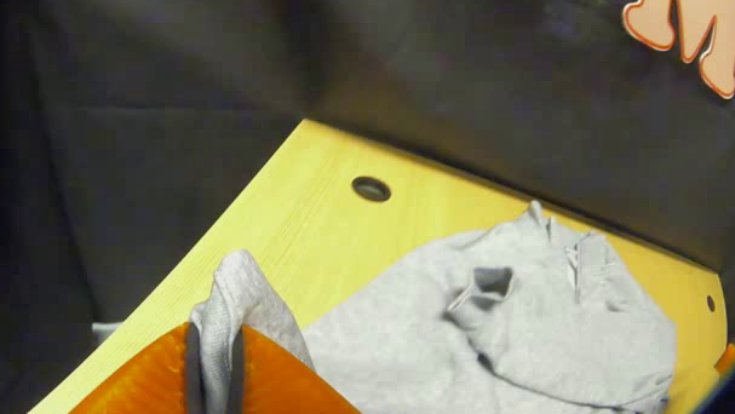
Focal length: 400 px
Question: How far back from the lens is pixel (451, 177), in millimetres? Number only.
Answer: 569

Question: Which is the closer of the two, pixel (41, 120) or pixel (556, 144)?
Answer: pixel (41, 120)

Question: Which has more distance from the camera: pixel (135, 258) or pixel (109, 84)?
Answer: pixel (135, 258)

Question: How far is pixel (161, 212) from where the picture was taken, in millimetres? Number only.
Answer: 596

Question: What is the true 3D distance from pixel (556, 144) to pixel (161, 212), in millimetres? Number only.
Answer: 662

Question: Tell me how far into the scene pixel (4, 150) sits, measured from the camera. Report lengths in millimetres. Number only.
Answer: 343

